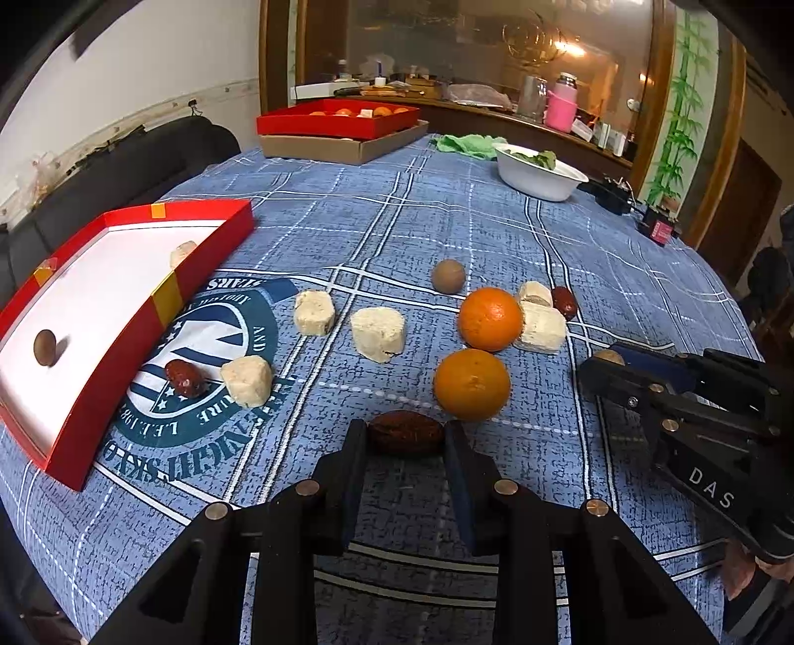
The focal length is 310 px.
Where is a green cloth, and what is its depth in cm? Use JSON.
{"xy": [467, 144], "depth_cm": 47.1}
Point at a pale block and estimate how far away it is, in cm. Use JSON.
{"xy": [183, 251], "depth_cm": 17.3}
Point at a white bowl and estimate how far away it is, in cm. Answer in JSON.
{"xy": [538, 173], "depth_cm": 31.5}
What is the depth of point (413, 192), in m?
0.31
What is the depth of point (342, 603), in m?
0.08
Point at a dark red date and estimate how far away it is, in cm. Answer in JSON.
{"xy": [405, 432], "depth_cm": 11.5}
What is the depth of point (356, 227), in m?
0.25
